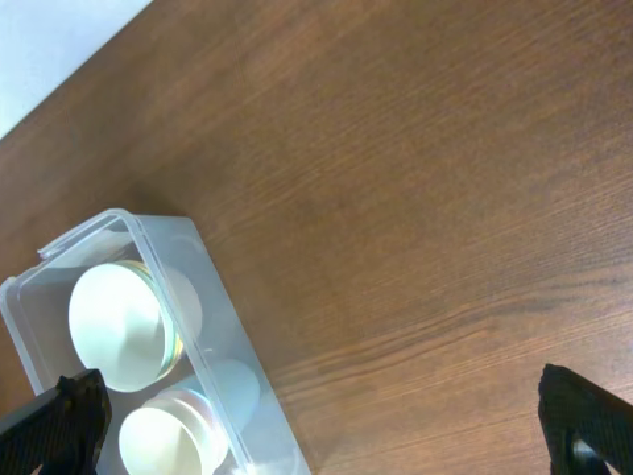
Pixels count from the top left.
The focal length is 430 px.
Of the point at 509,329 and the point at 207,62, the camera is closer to the point at 509,329.
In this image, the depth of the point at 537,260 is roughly 32.9 centimeters.
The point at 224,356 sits 37.3 centimeters from the camera.
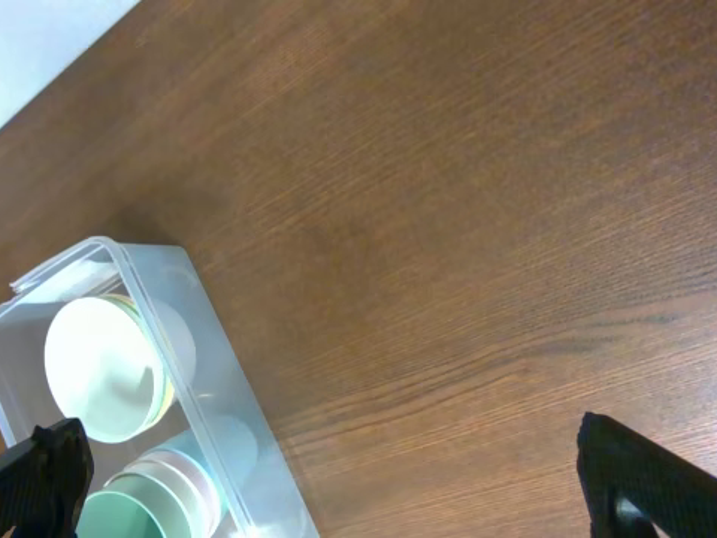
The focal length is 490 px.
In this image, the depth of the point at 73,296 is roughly 42.1 centimeters.
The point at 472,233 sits 35.5 centimeters from the camera.
